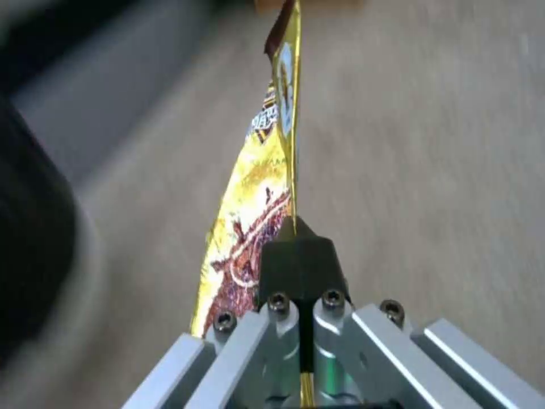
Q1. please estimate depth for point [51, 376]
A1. approx. 43.5 cm

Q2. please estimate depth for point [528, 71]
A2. approx. 52.8 cm

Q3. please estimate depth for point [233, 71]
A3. approx. 87.7 cm

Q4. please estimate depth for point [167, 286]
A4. approx. 47.4 cm

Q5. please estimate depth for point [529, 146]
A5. approx. 43.5 cm

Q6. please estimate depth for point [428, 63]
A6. approx. 62.8 cm

